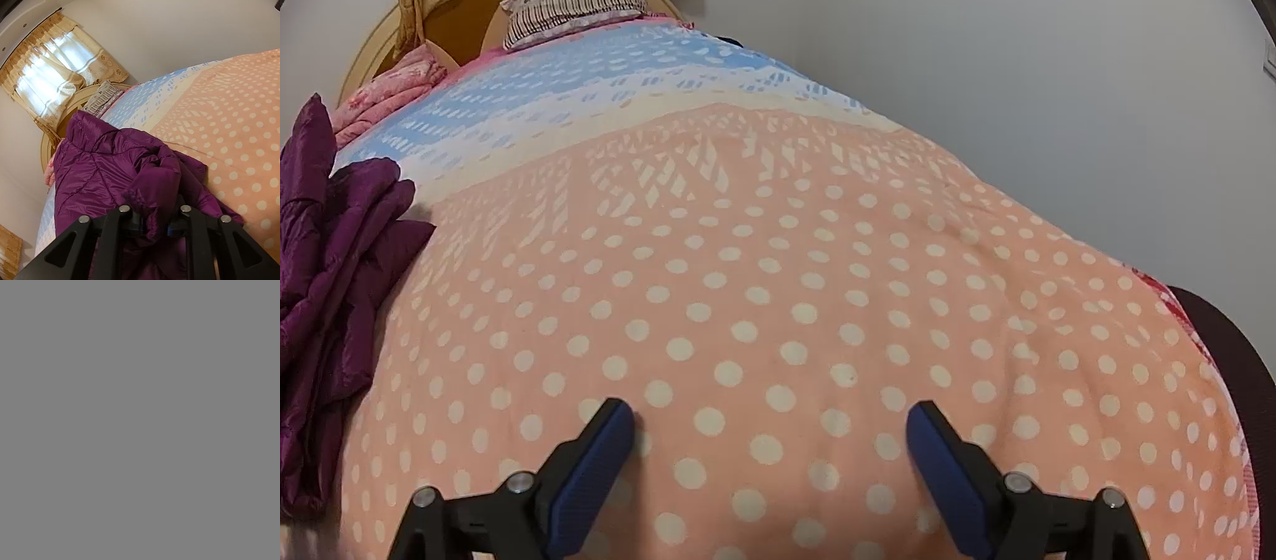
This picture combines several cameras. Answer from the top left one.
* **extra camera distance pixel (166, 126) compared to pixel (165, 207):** 0.21 metres
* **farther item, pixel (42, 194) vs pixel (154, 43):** pixel (42, 194)
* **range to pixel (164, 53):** 1.46 metres
